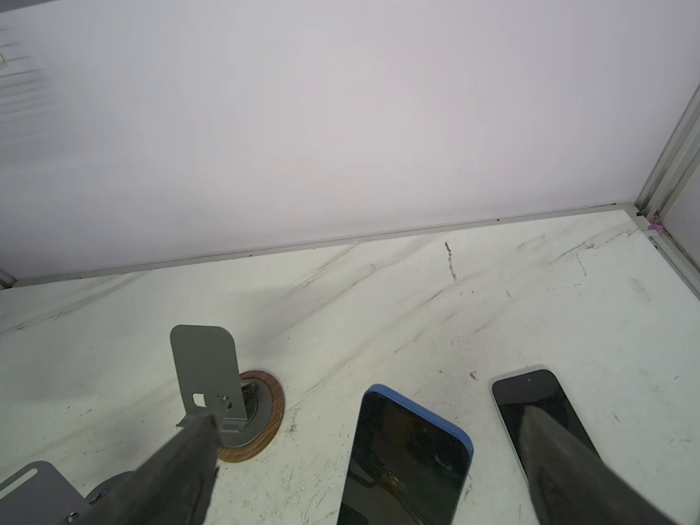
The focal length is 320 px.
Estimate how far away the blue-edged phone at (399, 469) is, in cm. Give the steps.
Real size ≈ 7.7 cm
Opposite edges: (349, 459), (464, 483)
Apparent size = √((464 − 349)² + (483 − 459)²) = 117 px
Distance from the camera = focal length × real size ÷ apparent size = 320 × 7.7 ÷ 117 = 21.1 cm
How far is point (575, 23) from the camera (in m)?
0.350
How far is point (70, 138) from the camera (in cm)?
43.4
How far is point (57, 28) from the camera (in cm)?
34.7
